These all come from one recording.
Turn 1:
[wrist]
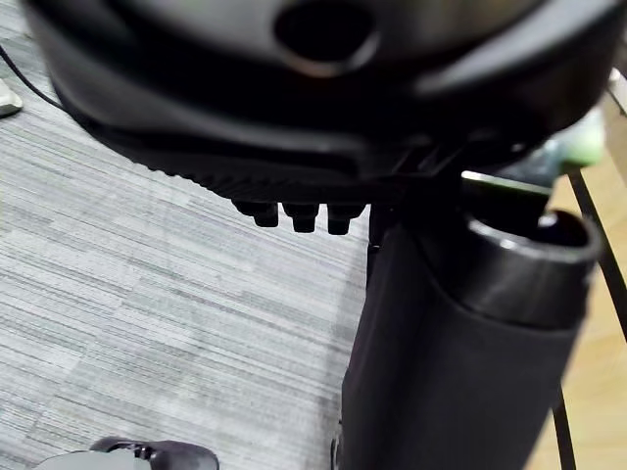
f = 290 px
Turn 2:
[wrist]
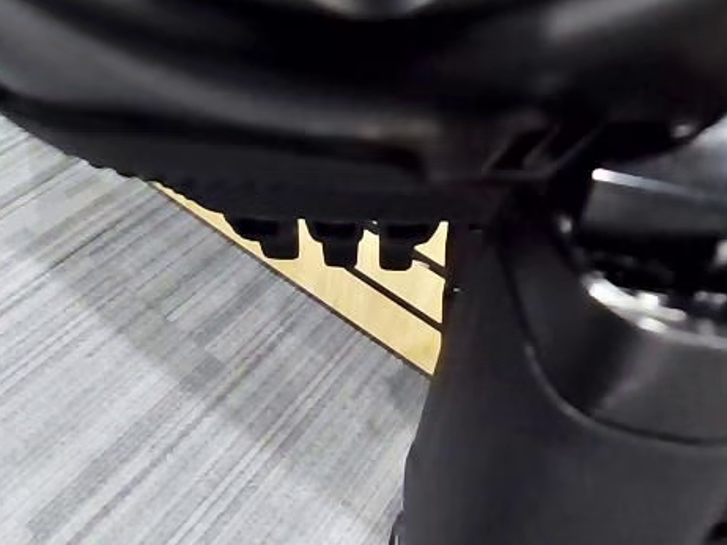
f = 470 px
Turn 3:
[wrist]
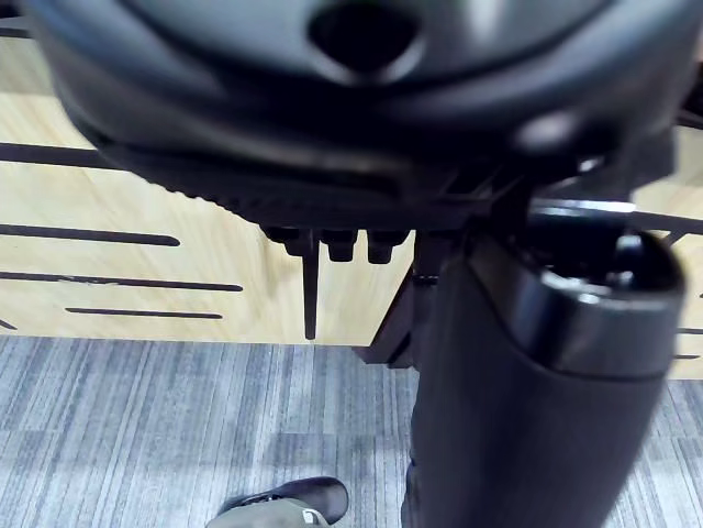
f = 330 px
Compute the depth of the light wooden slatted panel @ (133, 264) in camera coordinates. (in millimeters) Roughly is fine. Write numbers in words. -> three hundred thirty-three millimetres
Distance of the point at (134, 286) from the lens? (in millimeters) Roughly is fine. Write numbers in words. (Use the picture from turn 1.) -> six hundred twenty-four millimetres
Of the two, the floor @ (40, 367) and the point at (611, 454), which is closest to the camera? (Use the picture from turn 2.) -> the point at (611, 454)
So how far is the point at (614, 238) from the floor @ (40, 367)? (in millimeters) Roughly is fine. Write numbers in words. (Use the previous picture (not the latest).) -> seven hundred seventy-three millimetres
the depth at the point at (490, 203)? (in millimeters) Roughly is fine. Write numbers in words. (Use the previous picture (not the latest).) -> sixty-one millimetres
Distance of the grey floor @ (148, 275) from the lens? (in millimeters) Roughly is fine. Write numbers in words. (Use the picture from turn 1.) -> six hundred forty-four millimetres
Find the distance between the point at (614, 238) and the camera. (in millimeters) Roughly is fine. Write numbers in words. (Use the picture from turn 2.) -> fifty-three millimetres
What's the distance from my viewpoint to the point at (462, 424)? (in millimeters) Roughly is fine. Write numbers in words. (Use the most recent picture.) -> sixty-two millimetres
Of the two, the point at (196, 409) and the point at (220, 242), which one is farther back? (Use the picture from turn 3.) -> the point at (196, 409)
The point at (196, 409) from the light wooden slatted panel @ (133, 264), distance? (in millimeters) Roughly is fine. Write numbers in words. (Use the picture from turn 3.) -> three hundred fifty-eight millimetres
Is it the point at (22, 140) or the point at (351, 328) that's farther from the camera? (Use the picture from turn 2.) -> the point at (22, 140)
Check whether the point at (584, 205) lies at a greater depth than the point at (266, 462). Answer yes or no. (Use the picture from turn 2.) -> no
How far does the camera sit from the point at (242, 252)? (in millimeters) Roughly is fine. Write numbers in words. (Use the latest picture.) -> three hundred sixteen millimetres
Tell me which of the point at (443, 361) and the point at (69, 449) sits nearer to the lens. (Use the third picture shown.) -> the point at (443, 361)
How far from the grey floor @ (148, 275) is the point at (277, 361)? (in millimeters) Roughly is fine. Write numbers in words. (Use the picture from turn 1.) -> three hundred thirty-nine millimetres
